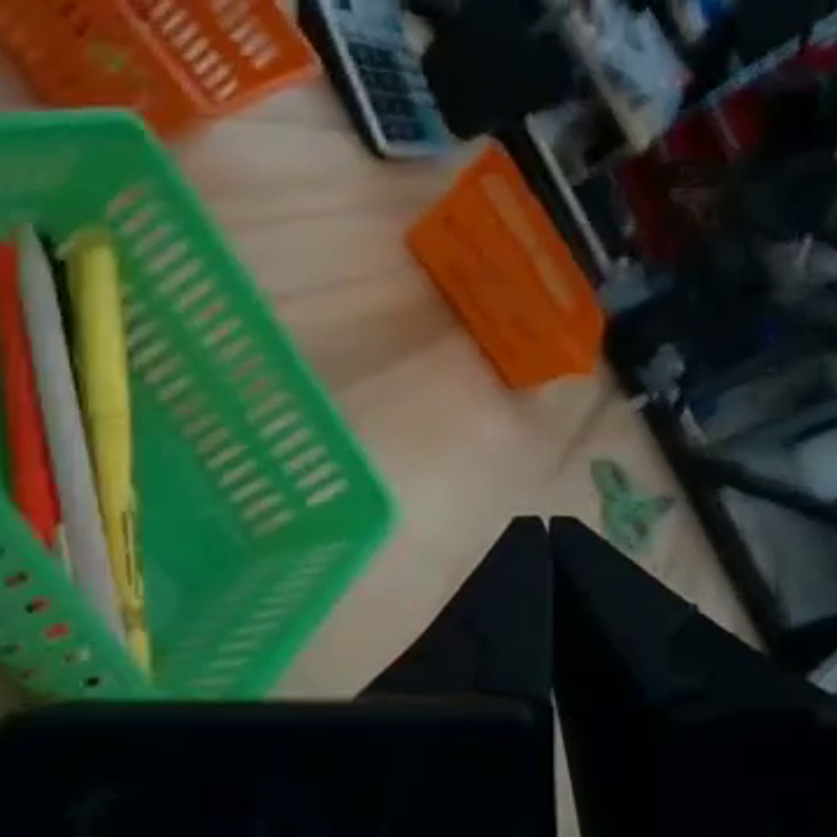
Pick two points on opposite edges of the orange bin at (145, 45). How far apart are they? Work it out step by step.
Real size: about 12.3 cm
Edges: (17, 67), (315, 67)
Size in pixels = 315 - 17 = 298 px
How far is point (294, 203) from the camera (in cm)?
38.7
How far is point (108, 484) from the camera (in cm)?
20.9
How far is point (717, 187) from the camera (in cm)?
57.1
